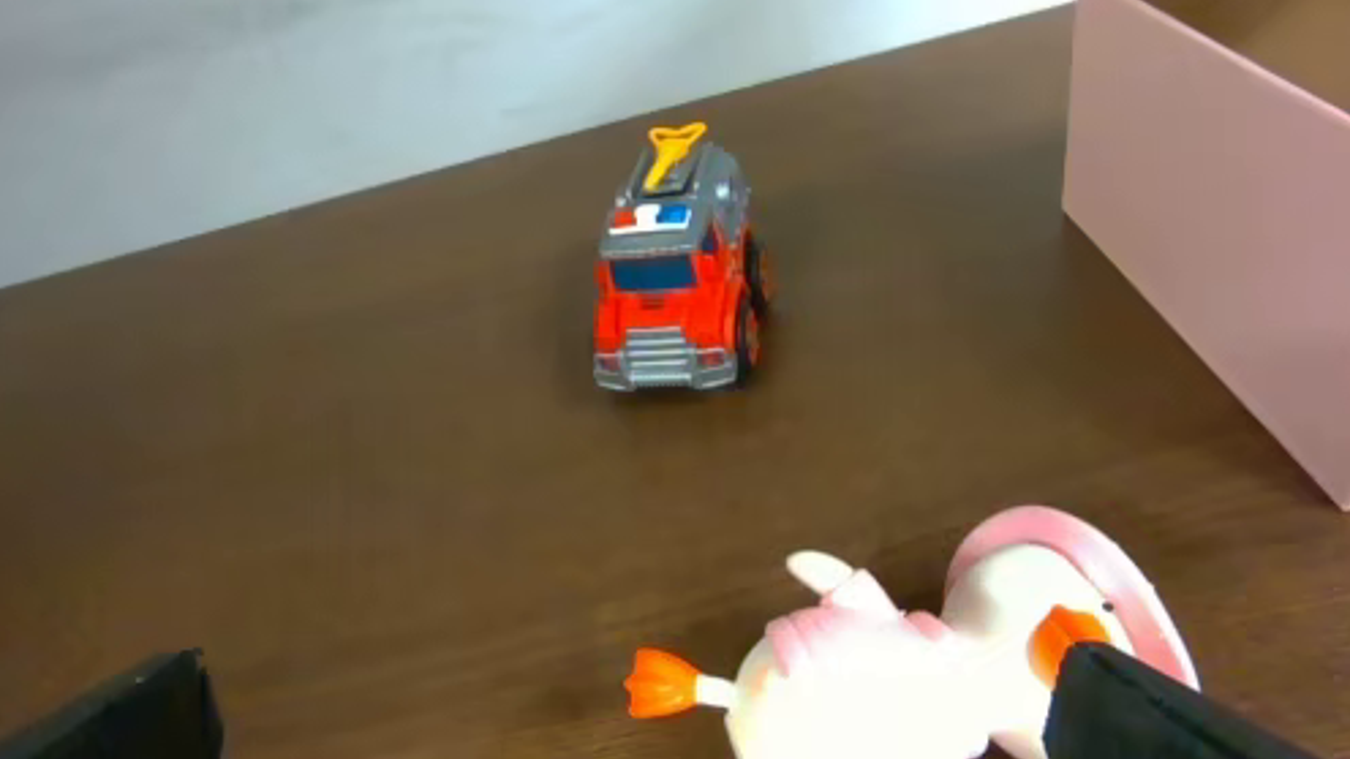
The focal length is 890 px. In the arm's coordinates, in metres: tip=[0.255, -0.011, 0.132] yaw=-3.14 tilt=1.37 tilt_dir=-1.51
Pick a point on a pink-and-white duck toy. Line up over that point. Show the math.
Pink-and-white duck toy: at (875, 692)
Going straight down, the gripper lands: below the picture
Gap right in the picture ≈ 0.031 m
Gap up in the picture ≈ 0.056 m
Picture right, in the arm's axes = (cos(yaw), sin(yaw)) = (cos(-3.14), sin(-3.14)) = (-1.000, -0.002)
Picture up, in the arm's axes = (-sin(yaw), cos(yaw)) = (0.002, -1.000)
Move = gap right × picture right + gap up × picture up = 0.031 × (-1.000, -0.002) + 0.056 × (0.002, -1.000) = (-0.031, -0.056) m
Goal = tip + move = (0.255, -0.011) + (-0.031, -0.056) = (0.224, -0.067) m
Length of the move = √((-0.031)² + (-0.056)²) = 0.064 m
Already lined up (within 0.02 m)? 0.064 ≥ 0.02, so no
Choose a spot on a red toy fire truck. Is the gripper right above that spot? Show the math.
Red toy fire truck: at (681, 311)
Going straight down, the gripper lands: below the picture
Gap right in the picture ≈ -0.008 m
Gap up in the picture ≈ 0.218 m
Picture right, in the arm's axes = (cos(yaw), sin(yaw)) = (cos(-3.14), sin(-3.14)) = (-1.000, -0.002)
Picture up, in the arm's axes = (-sin(yaw), cos(yaw)) = (0.002, -1.000)
Move = gap right × picture right + gap up × picture up = -0.008 × (-1.000, -0.002) + 0.218 × (0.002, -1.000) = (0.008, -0.218) m
Goal = tip + move = (0.255, -0.011) + (0.008, -0.218) = (0.263, -0.229) m
Length of the move = √(0.008² + (-0.218)²) = 0.218 m
Lined up (within 0.02 m)? 0.218 ≥ 0.02, so no
